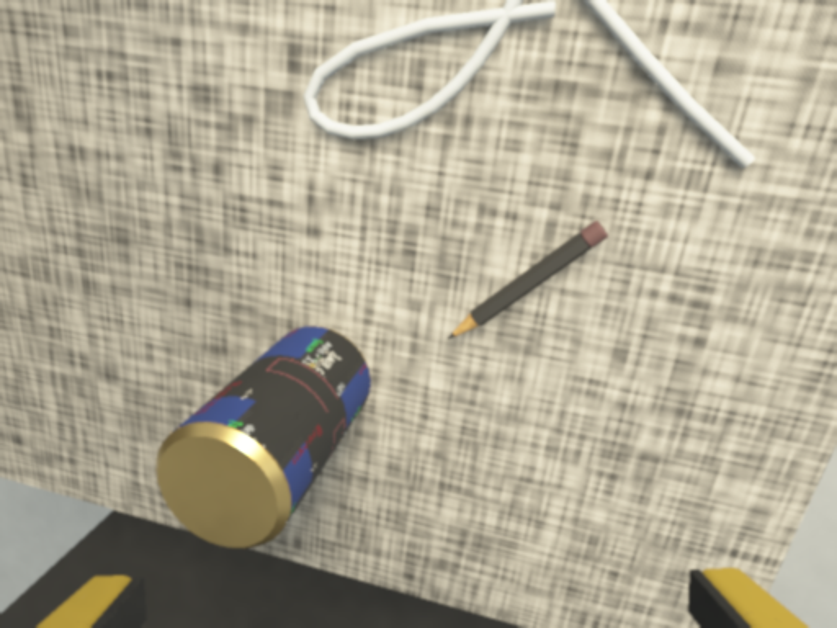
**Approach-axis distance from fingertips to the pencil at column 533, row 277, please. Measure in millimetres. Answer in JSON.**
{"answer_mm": 192}

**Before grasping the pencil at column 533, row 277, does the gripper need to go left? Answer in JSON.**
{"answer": false}

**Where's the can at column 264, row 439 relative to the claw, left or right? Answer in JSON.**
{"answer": "left"}

